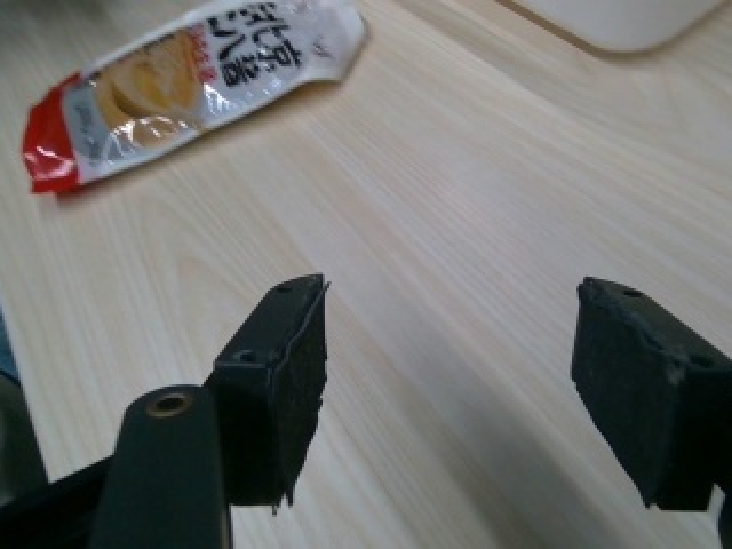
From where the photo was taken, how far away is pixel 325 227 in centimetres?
18.3

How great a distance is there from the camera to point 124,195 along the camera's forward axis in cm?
22.3

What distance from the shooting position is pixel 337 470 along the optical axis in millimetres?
139

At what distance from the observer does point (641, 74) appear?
179 millimetres

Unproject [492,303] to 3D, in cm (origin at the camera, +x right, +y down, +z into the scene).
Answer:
(3.9, 0.9, 15.1)

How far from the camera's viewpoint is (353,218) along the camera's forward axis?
18.2cm

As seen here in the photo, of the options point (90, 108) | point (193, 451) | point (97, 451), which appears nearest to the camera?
point (193, 451)

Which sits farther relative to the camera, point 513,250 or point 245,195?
point 245,195

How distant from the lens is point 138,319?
0.610 ft

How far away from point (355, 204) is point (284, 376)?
11.9 centimetres

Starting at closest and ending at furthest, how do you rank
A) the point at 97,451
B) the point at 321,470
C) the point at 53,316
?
the point at 321,470
the point at 97,451
the point at 53,316

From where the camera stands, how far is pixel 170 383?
0.168 metres

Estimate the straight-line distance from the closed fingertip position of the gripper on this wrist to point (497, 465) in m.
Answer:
0.050

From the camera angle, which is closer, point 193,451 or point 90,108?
point 193,451

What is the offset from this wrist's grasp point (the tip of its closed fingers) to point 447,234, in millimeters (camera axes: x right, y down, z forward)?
(11, -20, 56)

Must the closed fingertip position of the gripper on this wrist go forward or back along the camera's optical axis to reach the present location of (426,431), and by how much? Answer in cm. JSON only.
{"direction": "forward", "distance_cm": 2.6}

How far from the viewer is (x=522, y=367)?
13.8cm

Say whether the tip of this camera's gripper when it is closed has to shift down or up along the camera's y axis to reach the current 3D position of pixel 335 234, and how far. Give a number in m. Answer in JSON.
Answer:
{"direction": "up", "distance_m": 0.021}

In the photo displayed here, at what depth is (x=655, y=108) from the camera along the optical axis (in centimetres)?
17.0

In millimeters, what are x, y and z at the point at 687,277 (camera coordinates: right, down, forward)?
(94, 1, 138)

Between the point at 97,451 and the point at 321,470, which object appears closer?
the point at 321,470

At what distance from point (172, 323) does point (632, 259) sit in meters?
0.154

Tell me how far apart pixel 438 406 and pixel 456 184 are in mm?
80

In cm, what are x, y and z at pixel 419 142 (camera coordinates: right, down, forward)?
(2.1, -5.1, 19.2)

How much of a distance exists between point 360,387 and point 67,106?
0.195 metres

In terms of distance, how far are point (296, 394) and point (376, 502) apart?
2.71 inches
